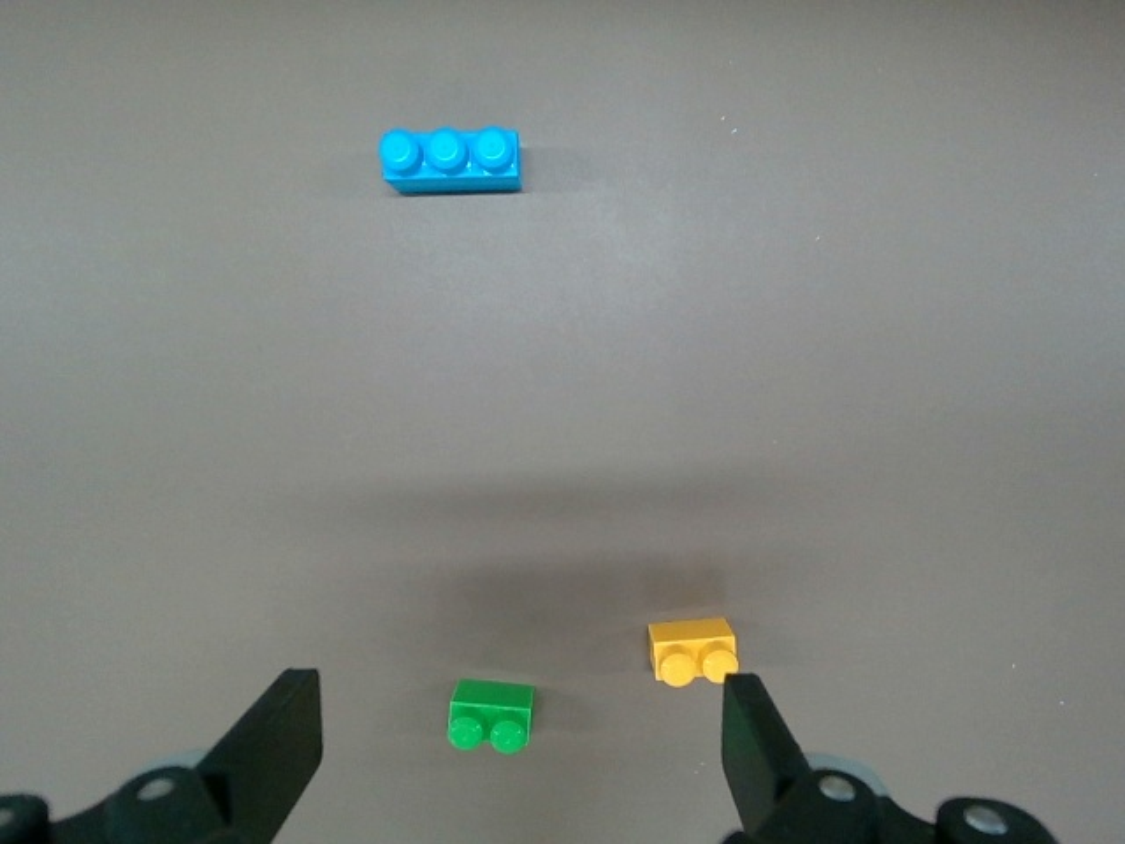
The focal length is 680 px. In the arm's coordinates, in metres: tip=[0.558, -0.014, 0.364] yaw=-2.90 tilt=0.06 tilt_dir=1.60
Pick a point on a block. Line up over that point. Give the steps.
Block: pixel (447, 159)
Where the gripper would land: (561, 440)
Offset right in the picture ~ -0.072 m
Offset up in the picture ~ 0.203 m
Picture right, in the arm's axes = (cos(yaw), sin(yaw)) = (cos(-2.90), sin(-2.90)) = (-0.971, -0.239)
Picture up, in the arm's axes = (-sin(yaw), cos(yaw)) = (0.239, -0.971)
Move = offset right * picture right + offset up * picture up = -0.072 * (-0.971, -0.239) + 0.203 * (0.239, -0.971) = (0.118, -0.180) m
New position = tip + move = (0.558, -0.014) + (0.118, -0.180) = (0.676, -0.194) m
Length of the move = sqrt(0.118**2 + (-0.180)**2) = 0.215 m
Lined up to begin with (within 0.02 m)? 0.215 >= 0.02, so no
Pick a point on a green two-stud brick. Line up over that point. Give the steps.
Green two-stud brick: pixel (489, 711)
Where the gripper would land: (561, 440)
Offset right in the picture ~ -0.058 m
Offset up in the picture ~ -0.201 m
Picture right, in the arm's axes = (cos(yaw), sin(yaw)) = (cos(-2.90), sin(-2.90)) = (-0.971, -0.239)
Picture up, in the arm's axes = (-sin(yaw), cos(yaw)) = (0.239, -0.971)
Move = offset right * picture right + offset up * picture up = -0.058 * (-0.971, -0.239) + (-0.201) * (0.239, -0.971) = (0.008, 0.209) m
New position = tip + move = (0.558, -0.014) + (0.008, 0.209) = (0.566, 0.195) m
Length of the move = sqrt(0.008**2 + 0.209**2) = 0.209 m
Lined up to begin with (within 0.02 m)? 0.209 >= 0.02, so no
